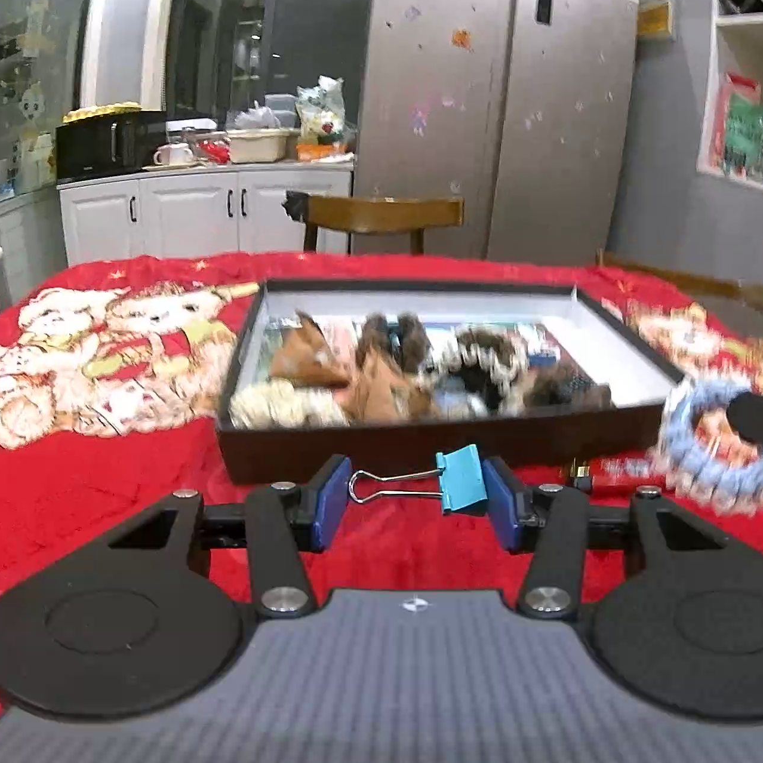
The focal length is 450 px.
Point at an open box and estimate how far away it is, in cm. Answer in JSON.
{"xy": [418, 447], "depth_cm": 22.9}
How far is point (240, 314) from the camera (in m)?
0.404
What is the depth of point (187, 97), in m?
1.699
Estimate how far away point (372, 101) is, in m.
1.169
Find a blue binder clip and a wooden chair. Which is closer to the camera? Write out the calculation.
Blue binder clip: at (461, 478), depth: about 14.5 cm
Wooden chair: at (385, 217), depth: about 107.3 cm
Compare the depths: 14.5 < 107.3
Closer to the camera: blue binder clip
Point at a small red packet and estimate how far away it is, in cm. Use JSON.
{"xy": [615, 471], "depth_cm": 24.5}
